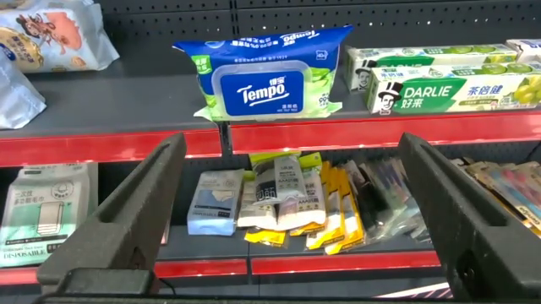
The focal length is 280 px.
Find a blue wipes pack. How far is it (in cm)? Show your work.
Position in the image: (266, 76)
Edges: (262, 36), (270, 119)
Size in the image = √((270 − 262)² + (119 − 36)²) = 83 px
Actual size ≈ 9.7 cm
Depth = focal length × actual size / size in the image = 280 × 9.7 / 83 = 32.7 cm
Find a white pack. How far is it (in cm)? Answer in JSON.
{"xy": [46, 210], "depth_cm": 70.8}
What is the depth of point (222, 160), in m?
0.813
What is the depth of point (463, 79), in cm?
34.3
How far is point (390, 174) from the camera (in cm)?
73.5
